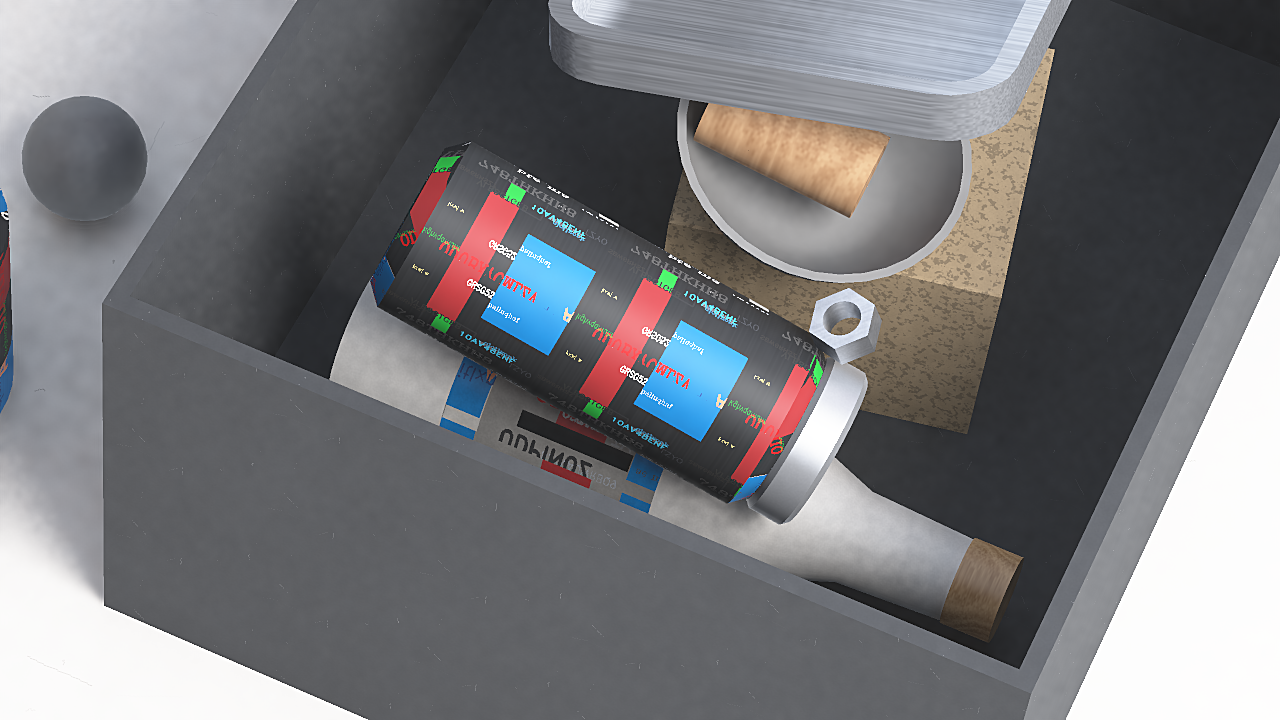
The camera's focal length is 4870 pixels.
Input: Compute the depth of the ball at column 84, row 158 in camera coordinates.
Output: From the viewpoint of this photo, the ball at column 84, row 158 is 1.6 m away.
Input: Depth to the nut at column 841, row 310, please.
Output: In camera coordinates, the nut at column 841, row 310 has a depth of 1.5 m.
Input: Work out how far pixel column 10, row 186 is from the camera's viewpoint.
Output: Measured from the camera, pixel column 10, row 186 is 1.7 m away.
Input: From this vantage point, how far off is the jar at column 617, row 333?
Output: Relative to the camera, the jar at column 617, row 333 sits at a depth of 1.5 m.
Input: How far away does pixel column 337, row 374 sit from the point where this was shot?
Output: Along the camera's viewing axis, pixel column 337, row 374 is 1.6 m out.
